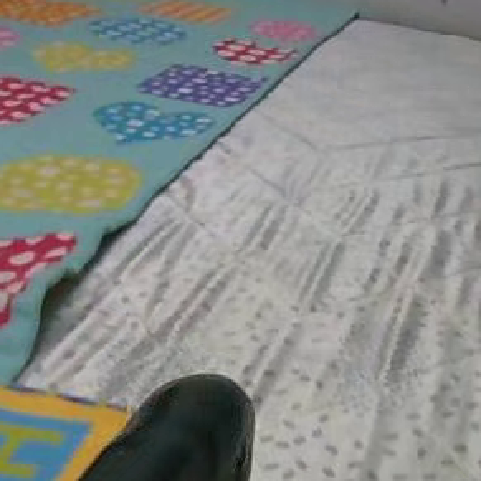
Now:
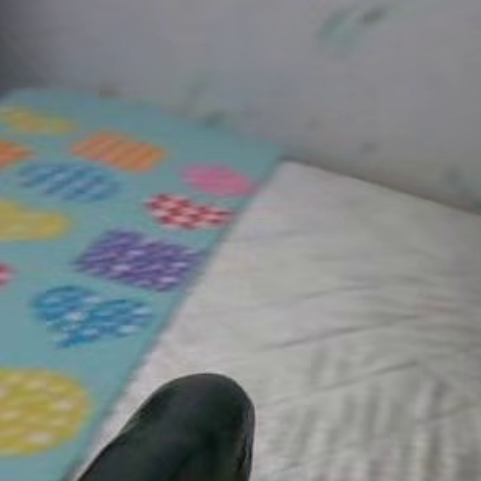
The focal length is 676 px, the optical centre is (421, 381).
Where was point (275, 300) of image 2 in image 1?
[342, 115]
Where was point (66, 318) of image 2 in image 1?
[127, 124]
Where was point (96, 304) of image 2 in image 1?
[157, 115]
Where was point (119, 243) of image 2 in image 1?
[184, 74]
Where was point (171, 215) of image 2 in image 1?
[236, 55]
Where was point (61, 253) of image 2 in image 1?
[126, 80]
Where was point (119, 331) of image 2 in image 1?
[178, 134]
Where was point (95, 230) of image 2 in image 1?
[160, 65]
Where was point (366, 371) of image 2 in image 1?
[438, 167]
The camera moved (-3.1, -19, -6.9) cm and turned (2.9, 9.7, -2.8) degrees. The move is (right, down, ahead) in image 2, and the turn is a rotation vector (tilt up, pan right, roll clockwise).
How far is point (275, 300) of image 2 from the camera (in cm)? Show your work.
In image 1: (342, 115)
Lens distortion: small
Without the rotation = (342, 115) rotated by (-2.9, -9.7, 2.8) degrees = (238, 139)
Parallax in y = 139 − 300 = -161 px
Pixels from centre = 139 − 381 = -242 px
Depth = (focal length × move down − pixels from centre × move ahead) ÷ parallax = (676 × (-19) − (-242) × (-6.9)) ÷ (-161) = (-12844 − 1669.8) ÷ (-161) = -14513.8 ÷ (-161) = 90.1 cm
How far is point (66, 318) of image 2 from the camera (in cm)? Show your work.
In image 1: (127, 124)
Lens distortion: small
Without the rotation = (127, 124) rotated by (-2.9, -9.7, 2.8) degrees = (0, 123)
Parallax in y = 123 − 318 = -195 px
Pixels from centre = 123 − 381 = -258 px
Depth = (focal length × move down − pixels from centre × move ahead) ÷ parallax = (676 × (-19) − (-258) × (-6.9)) ÷ (-195) = (-12844 − 1780.2) ÷ (-195) = -14624.2 ÷ (-195) = 75.0 cm
